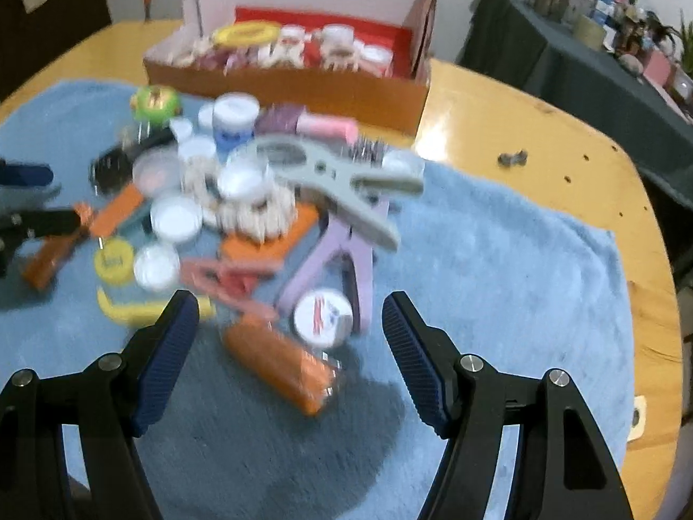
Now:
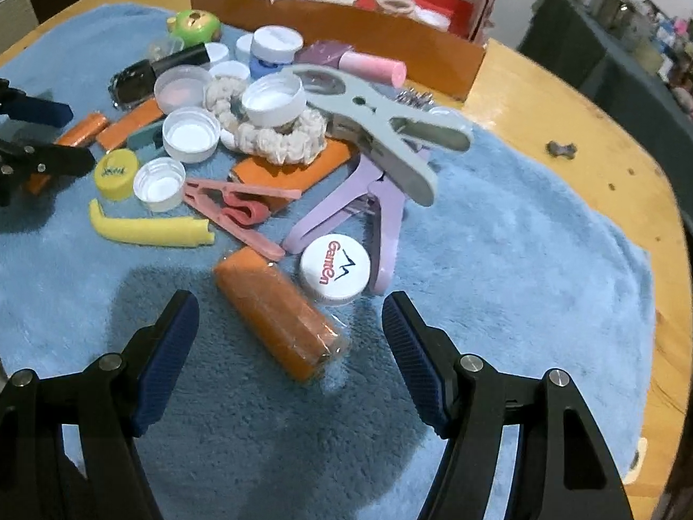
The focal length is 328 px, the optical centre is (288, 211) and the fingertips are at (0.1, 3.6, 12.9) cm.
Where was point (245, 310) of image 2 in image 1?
[255, 367]
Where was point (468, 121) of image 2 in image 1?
[419, 161]
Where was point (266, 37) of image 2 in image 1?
[225, 110]
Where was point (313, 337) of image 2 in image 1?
[316, 379]
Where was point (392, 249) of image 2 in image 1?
[368, 295]
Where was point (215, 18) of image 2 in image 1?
[174, 92]
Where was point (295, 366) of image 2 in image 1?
[305, 405]
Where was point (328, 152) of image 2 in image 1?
[300, 219]
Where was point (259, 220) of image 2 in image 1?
[251, 290]
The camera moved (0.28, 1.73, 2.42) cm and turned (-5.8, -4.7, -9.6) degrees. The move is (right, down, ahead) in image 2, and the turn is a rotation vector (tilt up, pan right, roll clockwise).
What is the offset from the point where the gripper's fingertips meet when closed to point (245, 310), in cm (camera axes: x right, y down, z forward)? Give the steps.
Match in image 1: (255, 367)
Lens distortion: too large to triangulate
Depth ≈ 12.9 cm
Right of the camera = (x - centre x) · depth / focal length = (245 - 288) · 12.9 / 328 = -1.7 cm
Down from the camera = (y - centre y) · depth / focal length = (310 - 211) · 12.9 / 328 = 3.9 cm
Offset = (right, down, depth) - fingertips = (-1.7, 3.9, 12.9) - (0.1, 3.6, 12.9) = (-1.8, 0.3, 0.0) cm
Between the fingers? yes
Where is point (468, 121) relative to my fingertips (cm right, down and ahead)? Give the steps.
Match in image 1: (419, 161)
Lens distortion: too large to triangulate
Depth ≈ 19.6 cm
Right of the camera ≈ 12.4 cm
Down from the camera ≈ -6.2 cm
Offset = (right, down, depth) - fingertips = (12.4, -6.2, 19.6) - (0.1, 3.6, 12.9) = (12.3, -9.8, 6.7) cm
Between the fingers? no
